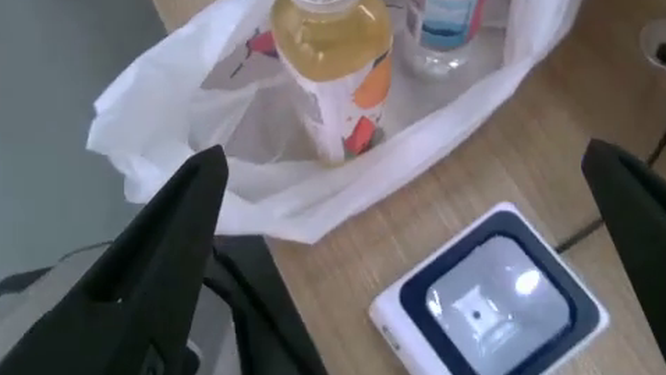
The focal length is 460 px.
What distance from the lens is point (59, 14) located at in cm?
117.7

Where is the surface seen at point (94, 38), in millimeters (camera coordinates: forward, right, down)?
(1137, -577, -363)

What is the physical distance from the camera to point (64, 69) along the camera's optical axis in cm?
112.0

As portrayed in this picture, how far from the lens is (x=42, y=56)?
3.746 feet

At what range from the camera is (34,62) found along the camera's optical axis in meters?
1.139

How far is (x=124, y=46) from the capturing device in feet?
3.662

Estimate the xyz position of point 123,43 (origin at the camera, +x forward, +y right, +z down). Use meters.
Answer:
(1.118, -0.499, -0.345)

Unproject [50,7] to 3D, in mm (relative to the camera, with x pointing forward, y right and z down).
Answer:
(1190, -710, -456)

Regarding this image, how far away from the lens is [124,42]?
1.119 m

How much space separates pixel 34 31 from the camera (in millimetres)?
1172

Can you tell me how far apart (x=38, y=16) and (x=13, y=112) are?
0.888 ft

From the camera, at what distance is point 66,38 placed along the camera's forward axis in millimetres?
1149

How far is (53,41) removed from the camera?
1.153 m
